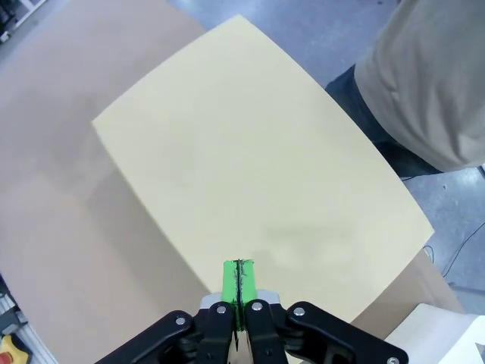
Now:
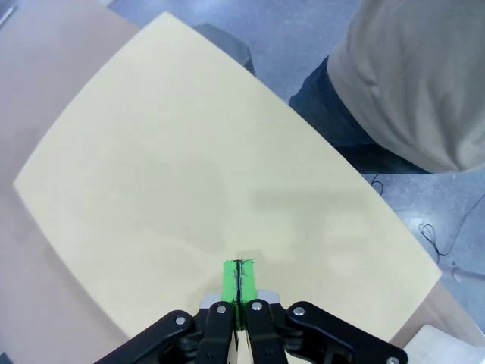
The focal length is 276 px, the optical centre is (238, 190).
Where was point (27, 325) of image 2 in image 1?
[42, 277]
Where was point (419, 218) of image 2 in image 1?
hidden
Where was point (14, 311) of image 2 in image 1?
[30, 263]
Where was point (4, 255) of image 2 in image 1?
[32, 206]
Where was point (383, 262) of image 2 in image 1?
[401, 205]
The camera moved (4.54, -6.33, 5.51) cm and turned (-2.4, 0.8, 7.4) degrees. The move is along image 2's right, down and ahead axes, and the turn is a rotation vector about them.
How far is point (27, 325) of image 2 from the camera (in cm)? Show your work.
Match in image 1: (42, 277)
Lens distortion: too large to triangulate
Depth by eye ~ 38.8 cm
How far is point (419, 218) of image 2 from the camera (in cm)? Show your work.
Match in image 1: hidden, so can't triangulate
Depth by eye ~ 119.6 cm
